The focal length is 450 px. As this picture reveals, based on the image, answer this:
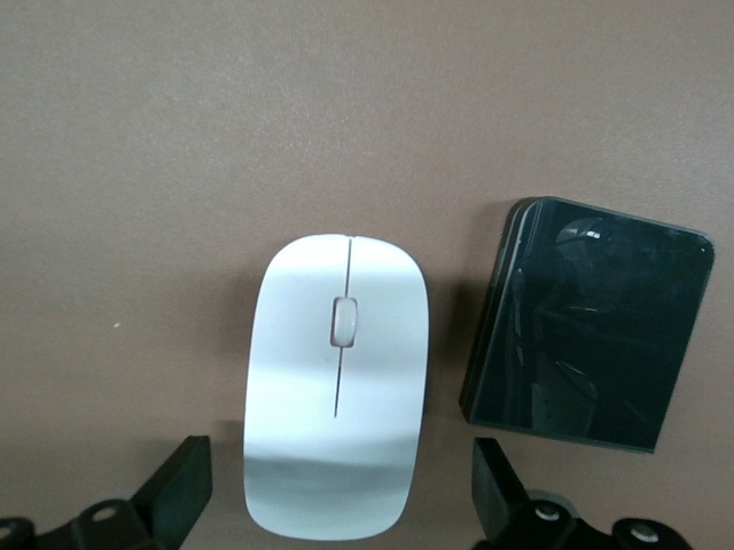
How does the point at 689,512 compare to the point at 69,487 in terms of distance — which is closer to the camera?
the point at 69,487

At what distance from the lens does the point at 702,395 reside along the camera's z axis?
0.181 meters

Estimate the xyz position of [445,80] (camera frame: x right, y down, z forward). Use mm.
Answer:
(26, -69, 153)

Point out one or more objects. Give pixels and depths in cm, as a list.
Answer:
- mouse [337,386]: 14.6 cm
- phone [591,325]: 15.5 cm

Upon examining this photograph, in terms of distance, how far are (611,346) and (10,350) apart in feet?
0.699

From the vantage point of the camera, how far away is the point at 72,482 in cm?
16.5

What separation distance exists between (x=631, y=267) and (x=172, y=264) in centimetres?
16.0

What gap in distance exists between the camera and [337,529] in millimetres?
159

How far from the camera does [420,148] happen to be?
15.6 cm

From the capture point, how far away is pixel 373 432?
0.150 meters

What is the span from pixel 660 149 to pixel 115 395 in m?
0.220

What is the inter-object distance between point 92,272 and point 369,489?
0.123 meters

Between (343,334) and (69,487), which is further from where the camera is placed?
(69,487)

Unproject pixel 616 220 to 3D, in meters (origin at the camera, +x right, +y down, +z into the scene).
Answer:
(0.083, -0.020, 0.150)

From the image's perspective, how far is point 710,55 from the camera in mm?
159

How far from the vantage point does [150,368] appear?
0.526ft

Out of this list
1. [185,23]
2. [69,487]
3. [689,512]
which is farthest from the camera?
[689,512]

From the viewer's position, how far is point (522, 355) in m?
0.155
